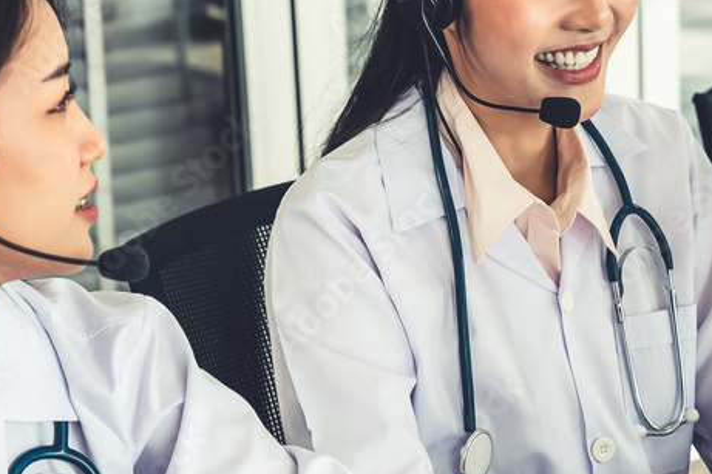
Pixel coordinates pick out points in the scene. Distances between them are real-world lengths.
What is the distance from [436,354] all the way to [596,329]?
0.18m

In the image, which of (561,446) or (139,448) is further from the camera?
(561,446)

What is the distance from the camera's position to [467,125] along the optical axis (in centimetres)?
150

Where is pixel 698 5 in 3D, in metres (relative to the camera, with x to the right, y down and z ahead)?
(0.80, -0.54, 3.20)

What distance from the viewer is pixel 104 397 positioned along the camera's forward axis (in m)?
1.21

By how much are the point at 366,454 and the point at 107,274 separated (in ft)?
1.02

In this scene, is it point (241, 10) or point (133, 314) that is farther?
point (241, 10)

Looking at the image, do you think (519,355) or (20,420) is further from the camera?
(519,355)

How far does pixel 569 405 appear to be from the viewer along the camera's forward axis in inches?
57.5

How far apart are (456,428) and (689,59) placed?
202 cm

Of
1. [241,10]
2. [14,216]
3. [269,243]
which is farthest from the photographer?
[241,10]

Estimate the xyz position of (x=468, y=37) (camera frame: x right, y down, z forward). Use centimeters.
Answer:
(12, -21, 150)

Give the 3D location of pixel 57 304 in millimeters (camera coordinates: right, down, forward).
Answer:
(-260, 60, 1260)

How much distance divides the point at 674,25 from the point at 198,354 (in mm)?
1961

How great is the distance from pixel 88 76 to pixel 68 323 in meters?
1.27

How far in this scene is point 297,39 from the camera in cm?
255

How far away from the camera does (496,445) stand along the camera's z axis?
4.81 ft

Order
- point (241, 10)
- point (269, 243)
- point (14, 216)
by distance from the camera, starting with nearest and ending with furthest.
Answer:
point (14, 216)
point (269, 243)
point (241, 10)

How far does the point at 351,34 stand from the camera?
8.61ft

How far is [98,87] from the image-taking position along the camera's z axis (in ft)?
8.10

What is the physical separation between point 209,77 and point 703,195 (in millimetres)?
1210

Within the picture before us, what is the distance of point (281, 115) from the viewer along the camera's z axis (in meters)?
2.56

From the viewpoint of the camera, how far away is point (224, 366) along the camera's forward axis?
1.39 m
